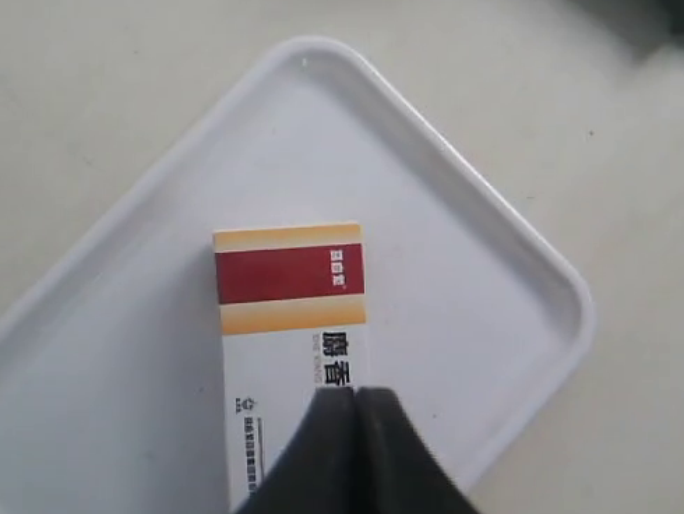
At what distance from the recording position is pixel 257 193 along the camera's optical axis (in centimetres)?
30.6

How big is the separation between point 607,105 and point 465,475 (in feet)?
0.609

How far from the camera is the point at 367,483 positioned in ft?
0.301

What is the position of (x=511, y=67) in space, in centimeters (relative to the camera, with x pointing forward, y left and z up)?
(32.2, -8.0, 8.9)

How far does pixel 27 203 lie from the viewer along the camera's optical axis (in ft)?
0.974

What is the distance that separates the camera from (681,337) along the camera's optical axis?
12.91 inches

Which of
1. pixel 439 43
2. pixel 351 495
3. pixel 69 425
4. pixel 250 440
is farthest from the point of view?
pixel 439 43

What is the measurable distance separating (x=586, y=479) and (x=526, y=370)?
0.058 metres

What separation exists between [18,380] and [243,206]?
11.9 cm

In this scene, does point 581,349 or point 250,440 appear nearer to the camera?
point 250,440

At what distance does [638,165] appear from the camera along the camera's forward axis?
328 millimetres

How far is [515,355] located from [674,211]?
105mm

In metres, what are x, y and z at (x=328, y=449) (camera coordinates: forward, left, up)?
(0.093, 0.002, -0.026)

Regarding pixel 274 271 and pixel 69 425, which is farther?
pixel 69 425

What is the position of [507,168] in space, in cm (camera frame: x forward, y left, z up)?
(32.1, -7.8, 4.2)

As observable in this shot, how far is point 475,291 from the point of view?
12.45 inches

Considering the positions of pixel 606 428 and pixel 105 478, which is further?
pixel 606 428

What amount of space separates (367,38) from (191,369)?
0.168 meters

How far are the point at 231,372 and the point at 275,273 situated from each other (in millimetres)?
42

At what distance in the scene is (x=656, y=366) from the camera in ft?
1.070

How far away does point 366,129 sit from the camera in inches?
12.28

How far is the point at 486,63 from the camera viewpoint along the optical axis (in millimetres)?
320

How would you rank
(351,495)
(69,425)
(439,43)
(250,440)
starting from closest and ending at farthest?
(351,495) < (250,440) < (69,425) < (439,43)
